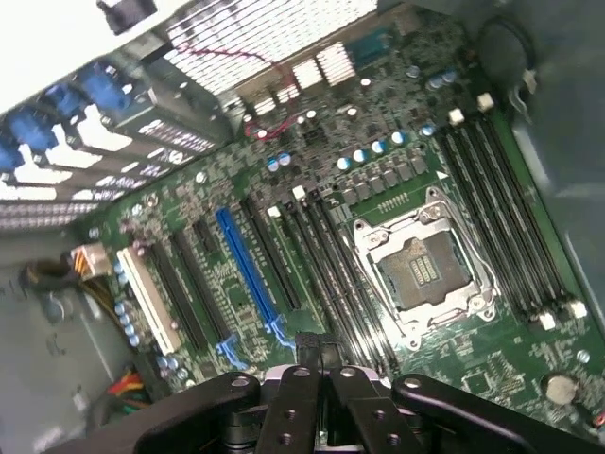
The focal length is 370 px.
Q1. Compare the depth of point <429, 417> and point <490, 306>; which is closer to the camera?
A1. Point <429, 417>.

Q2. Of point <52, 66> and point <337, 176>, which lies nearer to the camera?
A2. Point <52, 66>.

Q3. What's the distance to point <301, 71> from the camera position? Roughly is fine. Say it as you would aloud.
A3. Twenty-four centimetres.

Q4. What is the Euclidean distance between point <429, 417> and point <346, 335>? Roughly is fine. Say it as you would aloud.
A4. Eighteen centimetres.

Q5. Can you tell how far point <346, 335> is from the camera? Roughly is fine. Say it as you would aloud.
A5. Twenty-seven centimetres.

